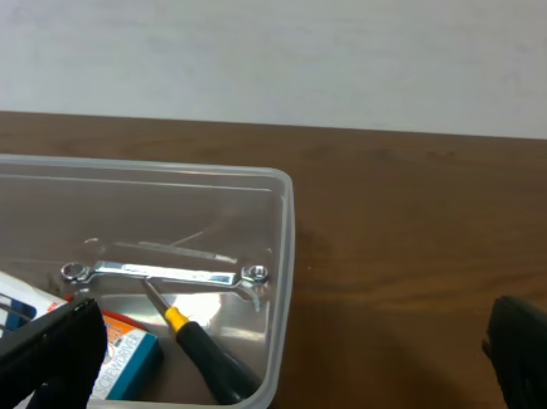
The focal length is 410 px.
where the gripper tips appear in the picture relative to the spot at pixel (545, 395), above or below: above
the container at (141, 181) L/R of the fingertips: left
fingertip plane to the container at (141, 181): 200 mm
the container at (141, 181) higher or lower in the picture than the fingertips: higher
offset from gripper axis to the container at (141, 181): left: 109 mm, then down: 54 mm
